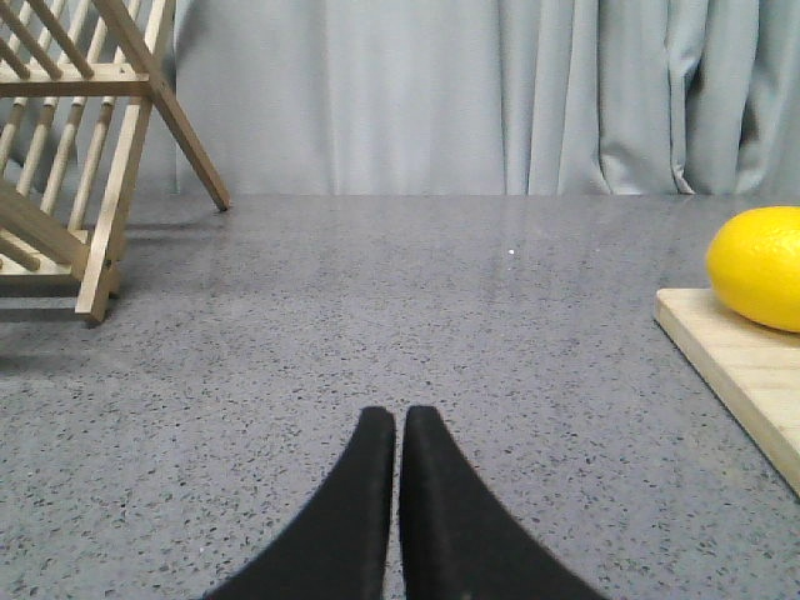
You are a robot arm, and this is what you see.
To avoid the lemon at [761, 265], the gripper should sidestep left.
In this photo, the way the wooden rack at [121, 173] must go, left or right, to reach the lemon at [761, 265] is right.
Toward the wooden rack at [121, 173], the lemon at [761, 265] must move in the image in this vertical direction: up.
